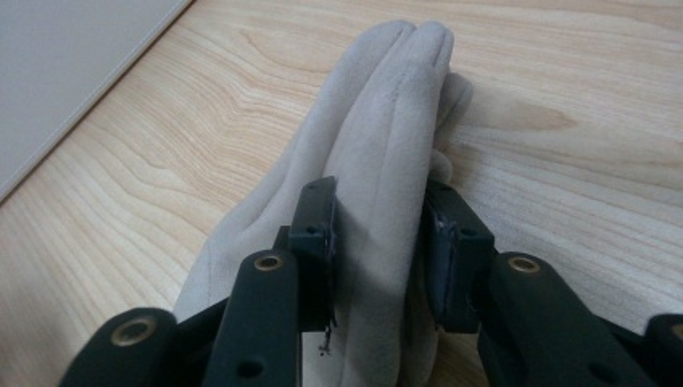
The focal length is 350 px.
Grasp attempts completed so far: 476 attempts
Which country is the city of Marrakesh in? It's in Morocco
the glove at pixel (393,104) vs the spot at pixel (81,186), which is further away The spot at pixel (81,186)
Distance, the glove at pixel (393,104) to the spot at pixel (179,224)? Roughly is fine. 12 centimeters
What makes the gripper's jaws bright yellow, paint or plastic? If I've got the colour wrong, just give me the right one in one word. Black
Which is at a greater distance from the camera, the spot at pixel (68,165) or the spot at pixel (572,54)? The spot at pixel (68,165)
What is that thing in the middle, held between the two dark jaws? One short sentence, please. It is a pale grey fabric glove.
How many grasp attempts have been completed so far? 476 attempts
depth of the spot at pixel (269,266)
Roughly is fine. 7 centimeters
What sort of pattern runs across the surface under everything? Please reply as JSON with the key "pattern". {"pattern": "wood grain"}
